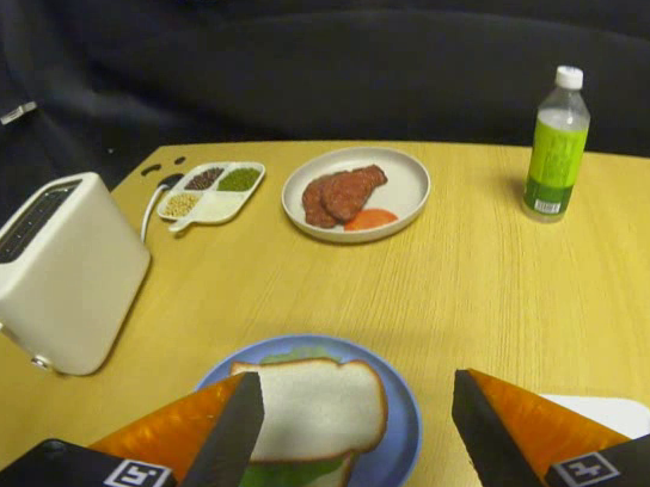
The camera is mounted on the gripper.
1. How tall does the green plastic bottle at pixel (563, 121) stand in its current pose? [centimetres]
21.3 centimeters
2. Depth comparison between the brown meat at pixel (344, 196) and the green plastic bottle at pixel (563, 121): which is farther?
the brown meat
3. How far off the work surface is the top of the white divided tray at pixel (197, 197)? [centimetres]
1.8 centimeters
